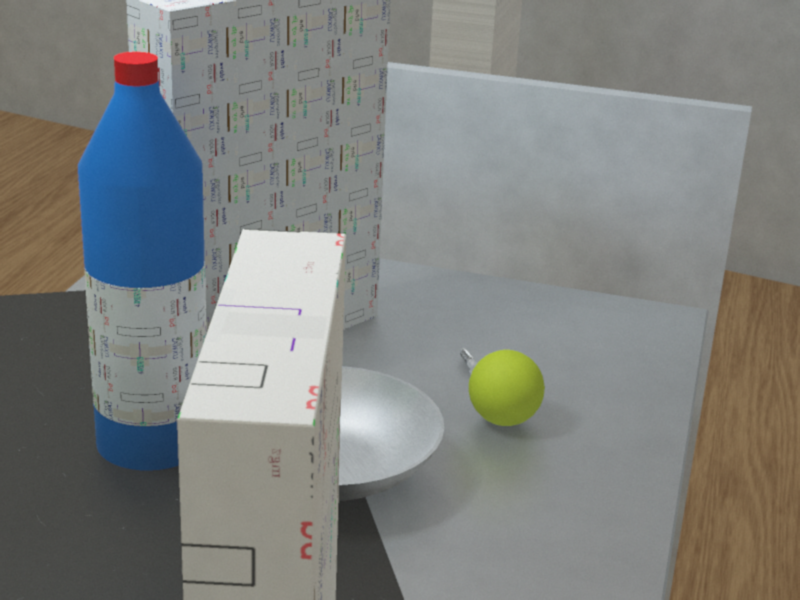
farther of the ball at (506, 387) and the point at (491, 231) = the point at (491, 231)
depth reading for the bottle at (142, 268) = 0.941 meters
the bottle at (142, 268) → the ball at (506, 387) length = 0.308 meters
